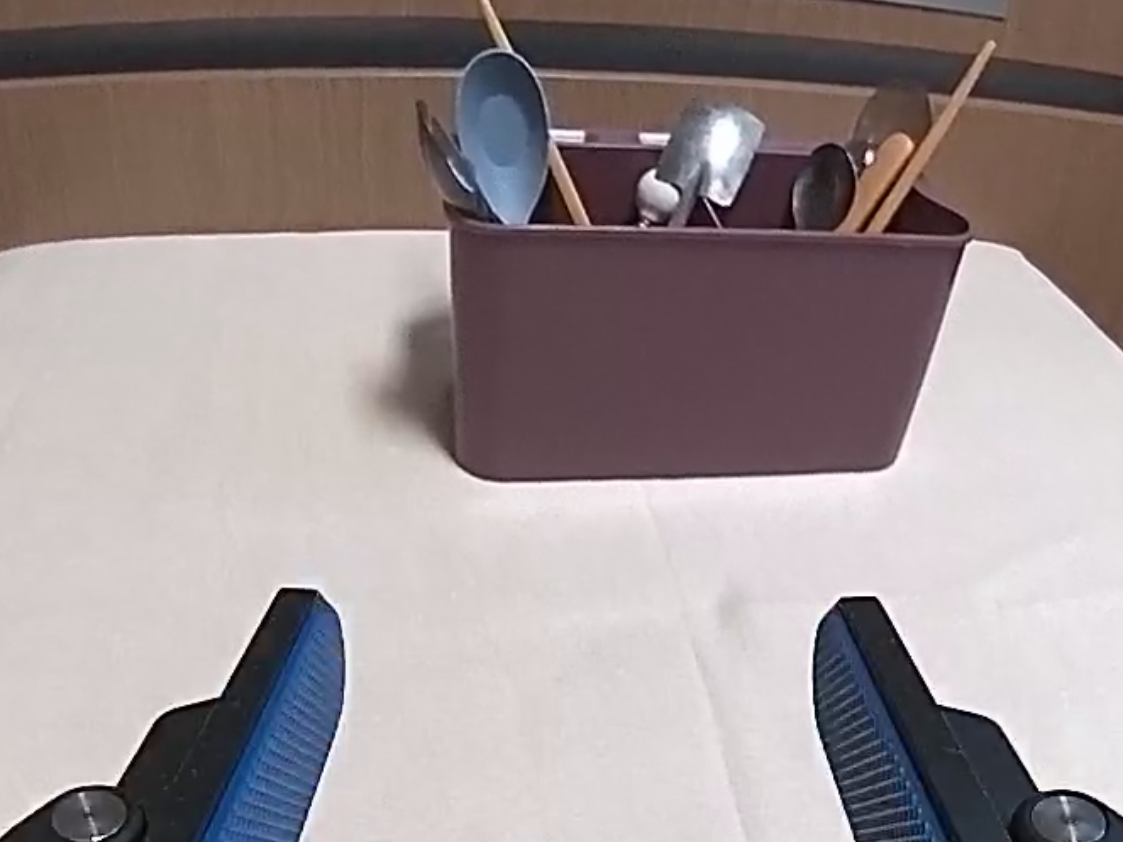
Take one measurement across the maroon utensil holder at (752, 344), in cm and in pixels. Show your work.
Real size ≈ 17.7 cm
Edge pixels: (452, 314), (945, 304)
Apparent size = √((945 - 452)² + (314 - 304)²) = 493 px
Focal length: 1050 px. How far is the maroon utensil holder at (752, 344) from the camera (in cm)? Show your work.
Distance = focal length · real size / apparent size = 1050 · 17.7 / 493 = 37.7 cm
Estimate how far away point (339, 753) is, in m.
0.27
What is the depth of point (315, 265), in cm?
51.4
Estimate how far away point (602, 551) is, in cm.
35.3
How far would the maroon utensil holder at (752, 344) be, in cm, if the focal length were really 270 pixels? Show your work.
Distance = focal length · real size / apparent size = 270 · 17.7 / 493 = 9.7 cm
